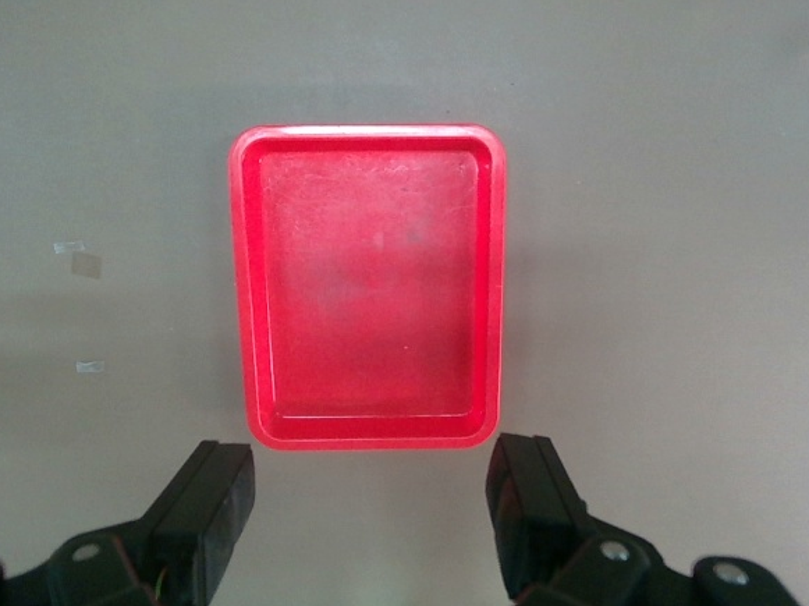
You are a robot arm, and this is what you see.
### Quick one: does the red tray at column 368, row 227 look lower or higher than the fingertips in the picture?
Higher.

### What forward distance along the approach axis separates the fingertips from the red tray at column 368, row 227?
39.8 cm.

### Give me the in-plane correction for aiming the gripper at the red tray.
Left: 2.8 cm, up: 6.5 cm.

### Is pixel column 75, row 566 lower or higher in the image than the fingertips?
Lower.

